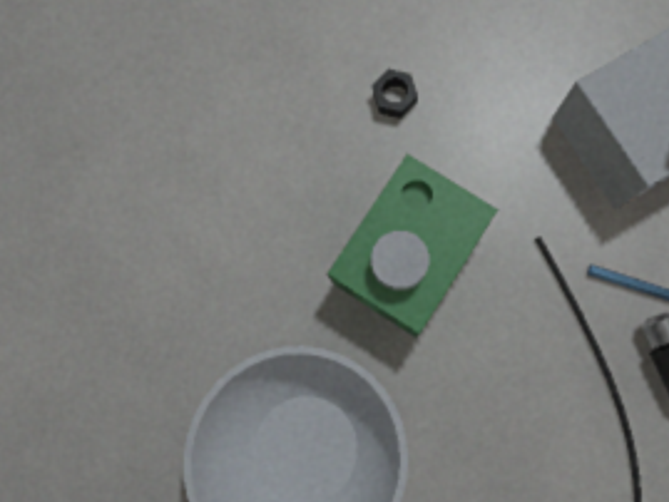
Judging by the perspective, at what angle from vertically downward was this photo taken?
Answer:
~11 degrees
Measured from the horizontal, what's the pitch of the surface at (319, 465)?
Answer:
~0 degrees
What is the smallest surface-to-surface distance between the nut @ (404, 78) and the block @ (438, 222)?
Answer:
~2.8 cm
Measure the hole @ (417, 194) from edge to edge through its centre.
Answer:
~1.3 cm
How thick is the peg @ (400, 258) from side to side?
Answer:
~2.3 cm
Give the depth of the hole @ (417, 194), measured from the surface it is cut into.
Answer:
~0.6 cm
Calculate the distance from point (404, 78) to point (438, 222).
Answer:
~8.0 cm
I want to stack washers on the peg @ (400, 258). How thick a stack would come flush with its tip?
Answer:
~1.2 cm
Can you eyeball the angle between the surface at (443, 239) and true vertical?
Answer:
~90 degrees
